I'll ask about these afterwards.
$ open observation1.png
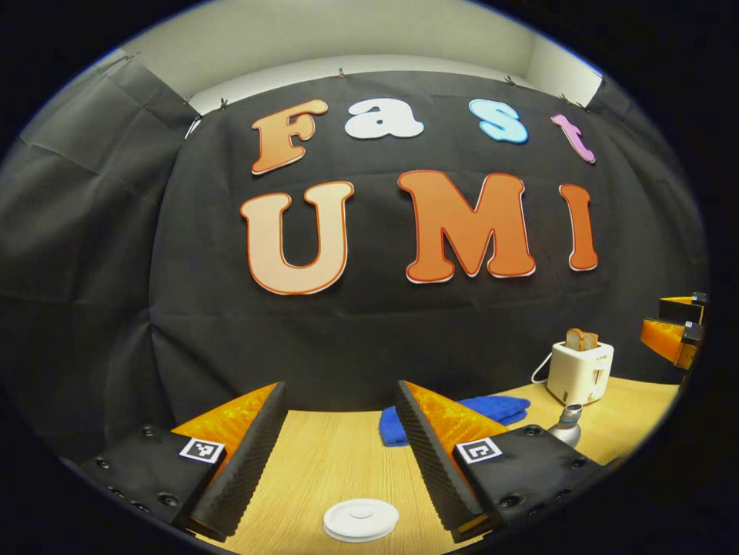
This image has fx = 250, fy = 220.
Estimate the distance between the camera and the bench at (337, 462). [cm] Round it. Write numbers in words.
Thirty-five centimetres.

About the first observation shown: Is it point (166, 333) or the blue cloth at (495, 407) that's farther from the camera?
Point (166, 333).

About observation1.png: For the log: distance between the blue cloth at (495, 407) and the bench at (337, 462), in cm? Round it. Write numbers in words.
Thirty-eight centimetres.

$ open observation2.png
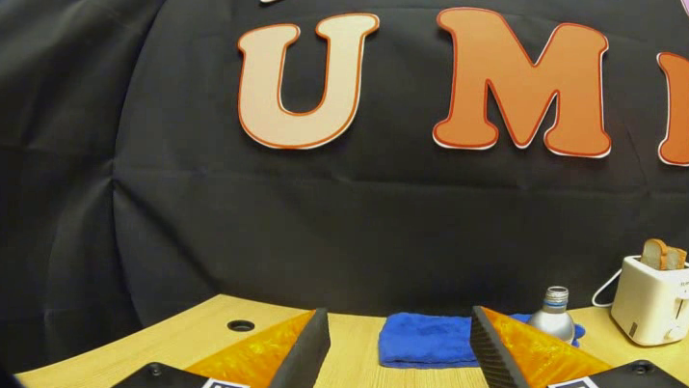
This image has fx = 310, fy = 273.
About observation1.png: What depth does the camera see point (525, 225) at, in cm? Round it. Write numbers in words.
Fifty-six centimetres.

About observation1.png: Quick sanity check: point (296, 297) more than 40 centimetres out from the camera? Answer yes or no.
Yes.

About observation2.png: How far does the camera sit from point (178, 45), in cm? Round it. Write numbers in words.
Sixty-four centimetres.

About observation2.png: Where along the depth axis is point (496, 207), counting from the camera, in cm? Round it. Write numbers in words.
Fifty-two centimetres.

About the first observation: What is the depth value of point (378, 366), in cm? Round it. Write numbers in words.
Sixty centimetres.

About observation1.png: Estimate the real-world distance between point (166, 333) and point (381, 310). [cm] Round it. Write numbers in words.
Sixty-four centimetres.

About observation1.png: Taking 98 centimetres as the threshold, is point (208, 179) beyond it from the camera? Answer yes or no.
No.

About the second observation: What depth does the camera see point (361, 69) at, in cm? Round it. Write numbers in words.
Fifty-six centimetres.

